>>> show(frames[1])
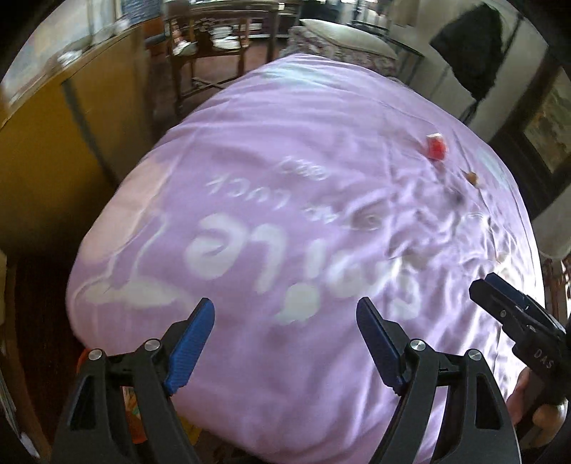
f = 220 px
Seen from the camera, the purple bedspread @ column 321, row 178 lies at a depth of 0.240 m.
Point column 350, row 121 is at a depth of 0.311 m.
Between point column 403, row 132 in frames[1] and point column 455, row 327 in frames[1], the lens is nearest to point column 455, row 327 in frames[1].
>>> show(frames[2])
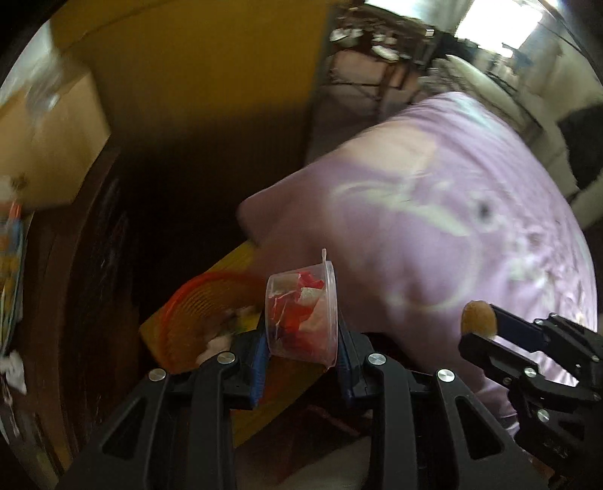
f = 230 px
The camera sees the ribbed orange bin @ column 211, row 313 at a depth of 0.406 m.
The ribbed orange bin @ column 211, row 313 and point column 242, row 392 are 0.378 m apart.
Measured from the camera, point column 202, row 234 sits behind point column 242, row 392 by 0.649 m.
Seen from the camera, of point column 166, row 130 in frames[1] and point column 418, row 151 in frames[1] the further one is point column 166, row 130 in frames[1].
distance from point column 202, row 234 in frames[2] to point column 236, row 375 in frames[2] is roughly 0.721 m
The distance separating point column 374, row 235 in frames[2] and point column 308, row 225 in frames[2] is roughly 0.059 m.
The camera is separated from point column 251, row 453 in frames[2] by 0.437 m.
